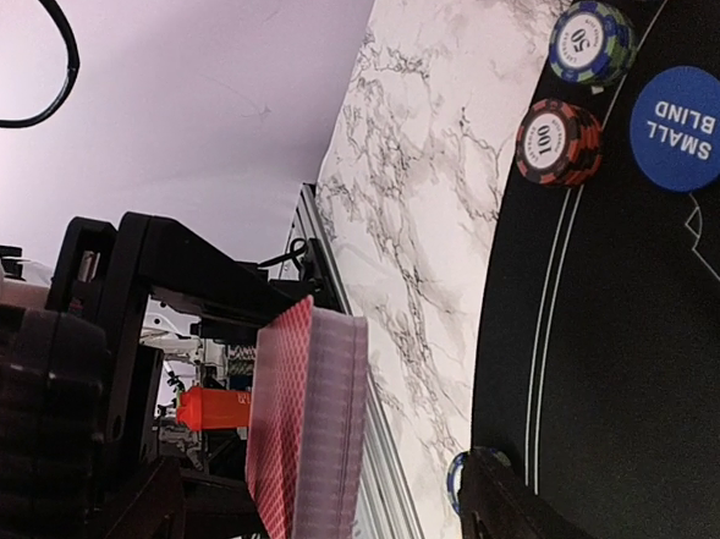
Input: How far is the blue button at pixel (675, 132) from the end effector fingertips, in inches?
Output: 6.5
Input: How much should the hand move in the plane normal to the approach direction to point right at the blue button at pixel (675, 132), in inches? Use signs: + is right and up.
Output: [5.1, 3.2]
